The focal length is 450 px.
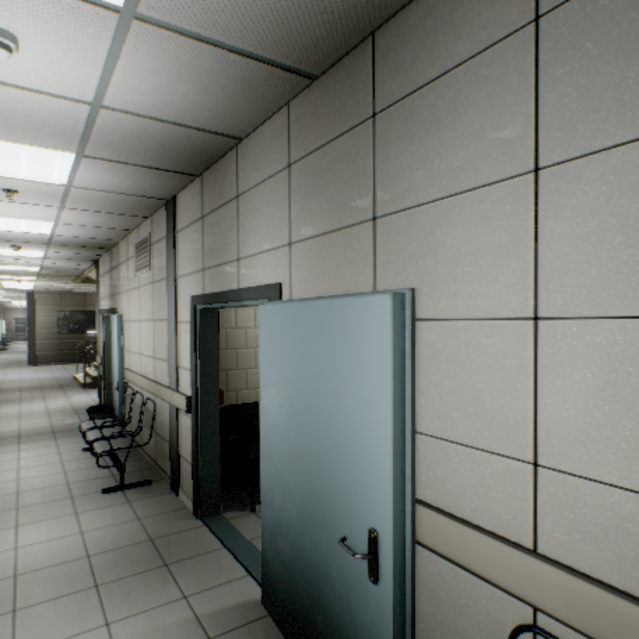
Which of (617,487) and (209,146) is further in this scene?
(209,146)

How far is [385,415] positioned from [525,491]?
1.80ft

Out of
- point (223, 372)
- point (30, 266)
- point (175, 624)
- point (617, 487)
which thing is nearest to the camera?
point (617, 487)

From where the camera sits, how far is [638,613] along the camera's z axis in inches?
46.4

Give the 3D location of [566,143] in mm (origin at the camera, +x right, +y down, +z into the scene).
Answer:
(767, -542, 1402)

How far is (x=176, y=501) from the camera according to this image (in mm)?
4774

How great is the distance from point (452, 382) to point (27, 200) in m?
5.21

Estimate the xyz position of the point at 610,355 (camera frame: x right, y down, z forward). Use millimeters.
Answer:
(843, 108, 1293)

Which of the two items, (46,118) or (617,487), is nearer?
(617,487)

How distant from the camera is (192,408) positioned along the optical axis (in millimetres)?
4425

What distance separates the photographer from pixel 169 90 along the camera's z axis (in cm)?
265

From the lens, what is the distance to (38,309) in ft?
64.3

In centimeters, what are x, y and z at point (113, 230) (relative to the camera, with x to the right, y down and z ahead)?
(-303, -131, 665)

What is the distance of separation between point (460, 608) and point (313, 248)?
1881 millimetres

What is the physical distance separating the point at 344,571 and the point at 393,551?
1.45 ft

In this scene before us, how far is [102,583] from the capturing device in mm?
3266

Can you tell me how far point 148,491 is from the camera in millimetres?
5056

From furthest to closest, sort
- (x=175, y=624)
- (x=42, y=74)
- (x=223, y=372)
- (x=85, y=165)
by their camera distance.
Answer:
(x=223, y=372) > (x=85, y=165) > (x=175, y=624) > (x=42, y=74)

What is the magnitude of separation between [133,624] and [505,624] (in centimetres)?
241

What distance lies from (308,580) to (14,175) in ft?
14.0

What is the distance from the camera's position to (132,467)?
19.3ft

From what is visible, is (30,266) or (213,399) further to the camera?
(30,266)

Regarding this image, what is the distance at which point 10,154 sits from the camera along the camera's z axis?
143 inches
